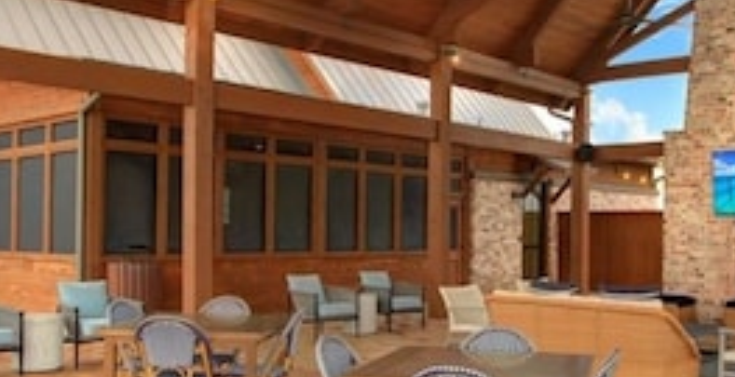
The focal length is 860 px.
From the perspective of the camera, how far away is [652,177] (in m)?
21.0

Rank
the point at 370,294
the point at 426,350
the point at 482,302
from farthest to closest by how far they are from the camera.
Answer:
the point at 370,294, the point at 482,302, the point at 426,350

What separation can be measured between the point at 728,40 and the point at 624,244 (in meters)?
6.43

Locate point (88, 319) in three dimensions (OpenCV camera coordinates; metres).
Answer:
(-2.85, 1.35, 9.27)

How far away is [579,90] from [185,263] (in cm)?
947

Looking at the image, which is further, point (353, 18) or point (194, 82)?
point (353, 18)

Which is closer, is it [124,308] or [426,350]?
[426,350]

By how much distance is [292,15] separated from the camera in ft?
38.7

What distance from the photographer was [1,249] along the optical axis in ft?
42.9

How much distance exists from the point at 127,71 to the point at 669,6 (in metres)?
11.0

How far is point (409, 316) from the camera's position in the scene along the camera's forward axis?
45.1ft

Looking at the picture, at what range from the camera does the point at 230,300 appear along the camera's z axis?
7.54 metres

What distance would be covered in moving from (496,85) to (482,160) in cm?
175

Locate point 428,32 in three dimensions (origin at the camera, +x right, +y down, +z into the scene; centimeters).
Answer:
(100, -248, 1346)

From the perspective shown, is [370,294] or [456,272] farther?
[456,272]

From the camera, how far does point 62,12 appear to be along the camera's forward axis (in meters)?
11.6

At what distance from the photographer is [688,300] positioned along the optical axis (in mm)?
12554

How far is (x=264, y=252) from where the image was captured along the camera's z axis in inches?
527

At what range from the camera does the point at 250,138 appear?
13.2 m

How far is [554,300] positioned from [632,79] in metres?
9.38

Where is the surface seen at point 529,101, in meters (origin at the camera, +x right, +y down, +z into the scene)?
(3.51, -1.86, 18.11)

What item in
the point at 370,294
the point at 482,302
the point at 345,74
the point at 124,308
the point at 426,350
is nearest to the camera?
the point at 426,350

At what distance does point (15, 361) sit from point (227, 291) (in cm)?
379
